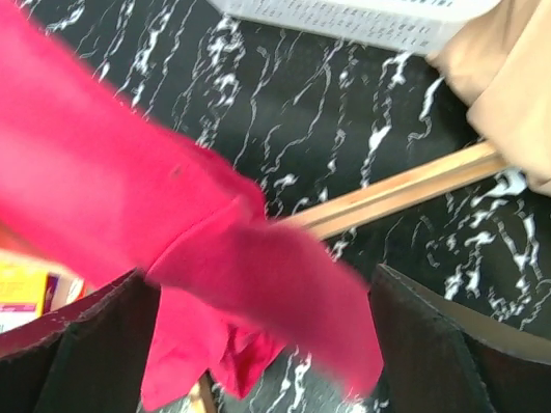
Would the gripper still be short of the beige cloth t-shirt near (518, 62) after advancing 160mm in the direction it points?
Yes

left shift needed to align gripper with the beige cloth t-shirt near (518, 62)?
No

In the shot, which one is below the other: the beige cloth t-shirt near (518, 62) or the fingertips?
The fingertips

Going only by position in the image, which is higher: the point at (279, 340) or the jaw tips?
The jaw tips

